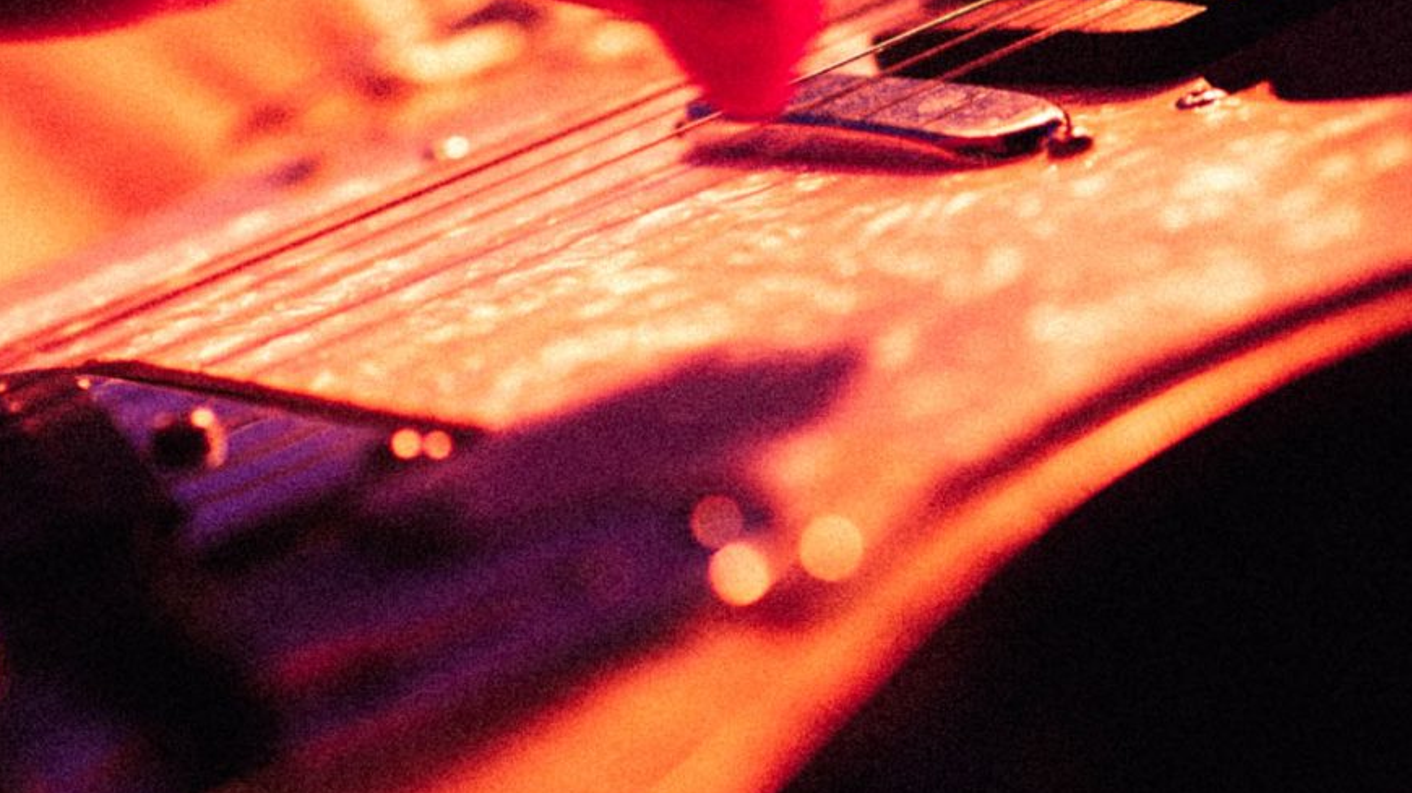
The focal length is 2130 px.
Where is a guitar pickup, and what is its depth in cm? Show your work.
Position in the image: (890, 119)
Edges: (687, 119), (1065, 119)
Size in pixels = 1065 − 687 = 378 px
True size ≈ 5.5 cm
Distance = focal length × true size / size in pixels = 2130 × 5.5 / 378 = 31.0 cm
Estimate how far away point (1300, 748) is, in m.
0.231
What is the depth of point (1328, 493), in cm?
22.8
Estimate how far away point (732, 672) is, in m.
0.184
